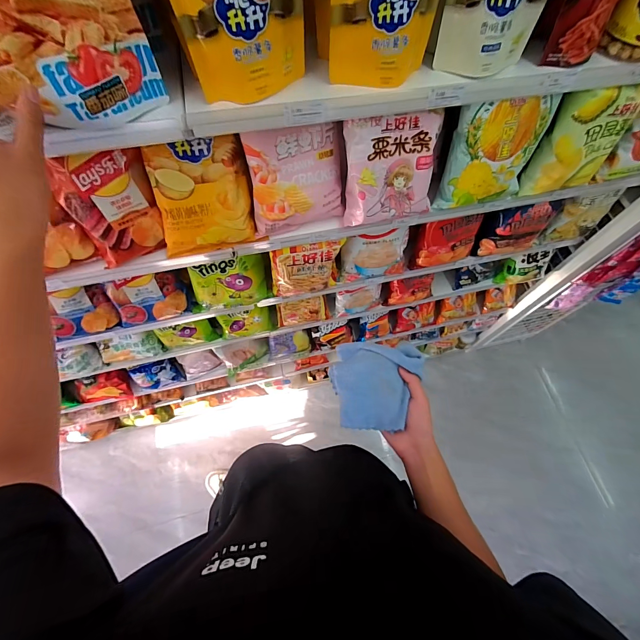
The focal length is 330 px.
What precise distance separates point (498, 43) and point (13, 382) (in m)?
0.68

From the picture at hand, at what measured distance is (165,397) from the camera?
4.216 ft

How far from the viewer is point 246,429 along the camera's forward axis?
1.56 metres

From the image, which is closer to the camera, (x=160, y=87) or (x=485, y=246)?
(x=160, y=87)

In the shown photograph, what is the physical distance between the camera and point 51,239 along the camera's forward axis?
0.52m

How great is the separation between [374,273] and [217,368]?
2.177 ft

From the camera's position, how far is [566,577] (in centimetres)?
130.6

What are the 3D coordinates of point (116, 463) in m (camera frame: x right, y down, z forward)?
(-0.882, 0.625, 1.520)

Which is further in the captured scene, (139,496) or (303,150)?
(139,496)

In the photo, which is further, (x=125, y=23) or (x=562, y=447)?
(x=562, y=447)

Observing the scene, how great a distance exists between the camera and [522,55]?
0.44m

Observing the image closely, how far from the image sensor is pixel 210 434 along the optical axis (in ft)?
5.05

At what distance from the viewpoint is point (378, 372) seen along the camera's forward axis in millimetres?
550

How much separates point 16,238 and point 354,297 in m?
0.71

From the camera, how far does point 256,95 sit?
40.4 centimetres

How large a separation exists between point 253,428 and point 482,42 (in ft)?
5.01

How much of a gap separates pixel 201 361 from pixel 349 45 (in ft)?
3.05

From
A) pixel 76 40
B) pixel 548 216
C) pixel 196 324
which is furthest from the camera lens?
pixel 196 324

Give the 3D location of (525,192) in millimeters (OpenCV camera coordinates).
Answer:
(412, -255, 617)

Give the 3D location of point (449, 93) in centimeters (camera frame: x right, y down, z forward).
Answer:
(17.5, -30.5, 41.7)

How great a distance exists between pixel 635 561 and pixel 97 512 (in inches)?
95.46

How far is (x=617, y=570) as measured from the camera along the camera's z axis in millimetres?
1357

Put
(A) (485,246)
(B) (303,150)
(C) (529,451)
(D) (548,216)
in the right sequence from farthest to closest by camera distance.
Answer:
(C) (529,451) → (A) (485,246) → (D) (548,216) → (B) (303,150)
